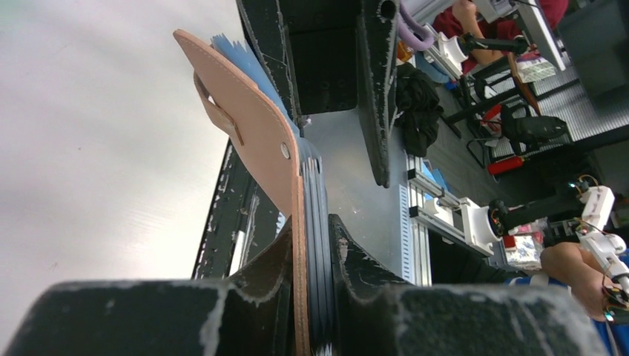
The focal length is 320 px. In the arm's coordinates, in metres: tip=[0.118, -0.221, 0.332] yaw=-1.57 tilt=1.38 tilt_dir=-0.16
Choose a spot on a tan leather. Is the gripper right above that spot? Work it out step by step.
Tan leather: pixel (243, 113)
Where the gripper would land: (138, 286)
Gap right in the image ≈ -0.045 m, ignoring height (the point only appears right of the landing spot because of the viewpoint)
Gap up in the image ≈ 0.033 m
Image right, in the arm's axes = (cos(yaw), sin(yaw)) = (cos(-1.57), sin(-1.57)) = (0.001, -1.000)
Image up, in the arm's axes = (-sin(yaw), cos(yaw)) = (1.000, 0.001)
Move = gap right × image right + gap up × image up = -0.045 × (0.001, -1.000) + 0.033 × (1.000, 0.001) = (0.033, 0.045) m
Target = tip + move = (0.118, -0.221) + (0.033, 0.045) = (0.151, -0.176) m
Length of the move = √(0.033² + 0.045²) = 0.056 m
Lined up (within 0.02 m)? 0.056 ≥ 0.02, so no
